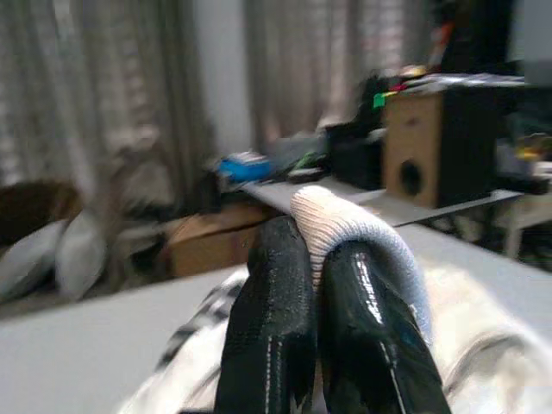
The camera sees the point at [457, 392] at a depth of 29.2 cm.
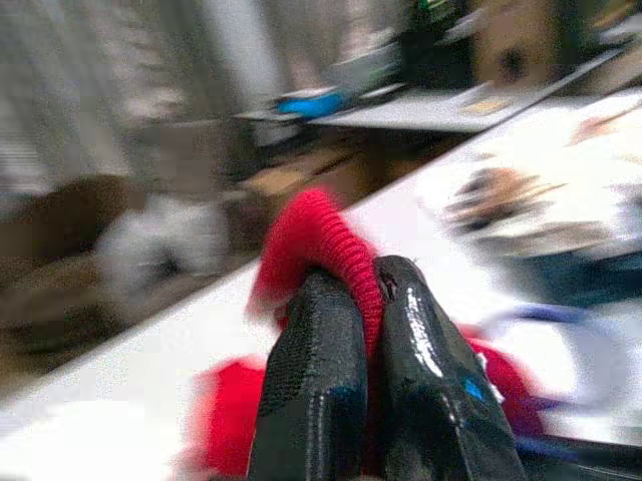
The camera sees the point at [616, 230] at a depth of 41.7 cm.
